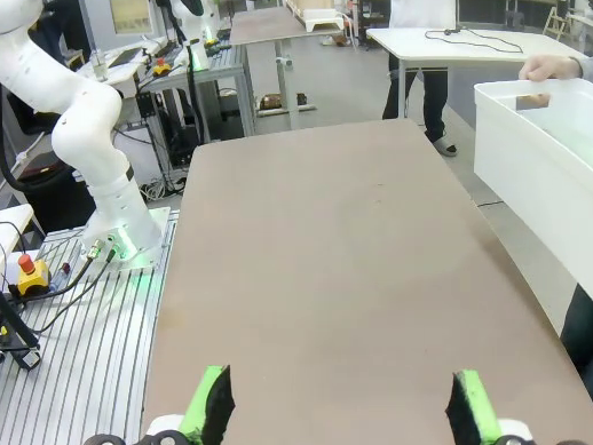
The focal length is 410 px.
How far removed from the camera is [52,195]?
7.208 feet

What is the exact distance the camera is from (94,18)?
5.018 metres

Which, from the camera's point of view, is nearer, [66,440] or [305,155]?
[66,440]

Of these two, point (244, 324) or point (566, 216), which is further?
point (244, 324)

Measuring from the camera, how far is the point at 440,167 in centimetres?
88.3

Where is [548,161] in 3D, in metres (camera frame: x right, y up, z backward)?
(0.312, 0.080, -0.438)

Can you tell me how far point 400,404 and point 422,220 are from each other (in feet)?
1.235

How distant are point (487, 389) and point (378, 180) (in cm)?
51.4

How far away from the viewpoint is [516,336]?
0.514 m

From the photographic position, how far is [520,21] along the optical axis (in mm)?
5502

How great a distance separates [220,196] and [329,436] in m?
0.578

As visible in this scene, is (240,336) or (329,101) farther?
(329,101)

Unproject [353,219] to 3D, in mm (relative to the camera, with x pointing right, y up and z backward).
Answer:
(107, 7, -771)

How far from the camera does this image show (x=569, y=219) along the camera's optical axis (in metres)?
0.427

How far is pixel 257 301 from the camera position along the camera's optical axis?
25.02 inches

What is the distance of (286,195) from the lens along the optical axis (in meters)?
0.860

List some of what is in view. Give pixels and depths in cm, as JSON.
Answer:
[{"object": "basket", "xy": [571, 197], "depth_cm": 41.3}]

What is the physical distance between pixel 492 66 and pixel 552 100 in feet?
4.312
